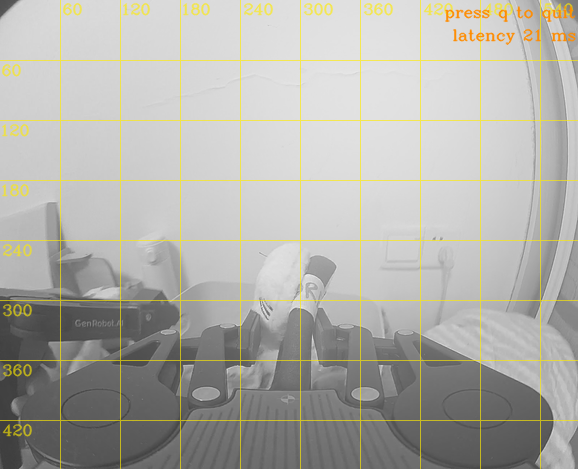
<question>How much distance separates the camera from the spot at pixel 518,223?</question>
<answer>46.3 centimeters.</answer>
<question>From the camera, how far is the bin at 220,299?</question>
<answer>44.5 centimeters.</answer>
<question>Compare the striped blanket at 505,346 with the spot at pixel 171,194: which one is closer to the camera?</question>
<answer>The striped blanket at 505,346.</answer>
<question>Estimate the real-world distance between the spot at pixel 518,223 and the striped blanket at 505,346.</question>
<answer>32.7 centimeters.</answer>
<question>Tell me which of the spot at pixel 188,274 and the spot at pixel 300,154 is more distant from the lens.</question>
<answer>The spot at pixel 188,274.</answer>
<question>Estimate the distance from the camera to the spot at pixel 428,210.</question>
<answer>47.5 centimeters.</answer>
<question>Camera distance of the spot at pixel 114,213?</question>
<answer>51.5 centimeters.</answer>
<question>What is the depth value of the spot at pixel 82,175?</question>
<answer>48.3 centimeters.</answer>
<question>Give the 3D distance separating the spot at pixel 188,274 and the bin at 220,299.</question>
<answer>15.4 centimeters.</answer>
